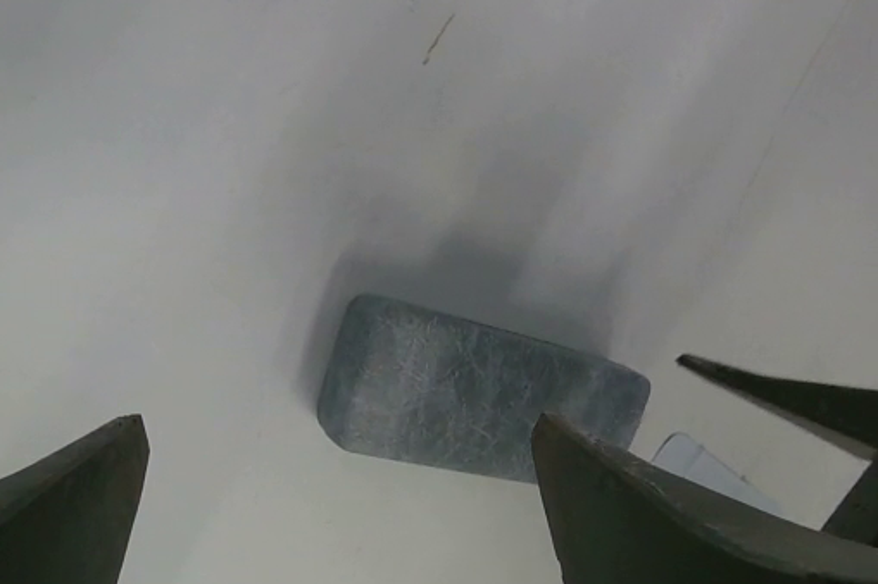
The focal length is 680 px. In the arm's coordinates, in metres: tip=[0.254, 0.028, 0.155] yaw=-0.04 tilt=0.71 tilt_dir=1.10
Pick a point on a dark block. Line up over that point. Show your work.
Dark block: at (425, 386)
Going straight down, the gripper lands at: (220, 303)
Error right in the picture ≈ 0.081 m
Error up in the picture ≈ -0.037 m
Picture right, in the arm's axes = (cos(yaw), sin(yaw)) = (cos(-0.04), sin(-0.04)) = (0.999, -0.040)
Picture up, in the arm's axes = (-sin(yaw), cos(yaw)) = (0.040, 0.999)
Move = error right * picture right + error up * picture up = 0.081 * (0.999, -0.040) + (-0.037) * (0.040, 0.999) = (0.079, -0.040) m
New position = tip + move = (0.254, 0.028) + (0.079, -0.040) = (0.333, -0.012) m
Length of the move = sqrt(0.079^2 + (-0.040)^2) = 0.089 m
Lined up to begin with (within 0.02 m)? 0.089 >= 0.02, so no
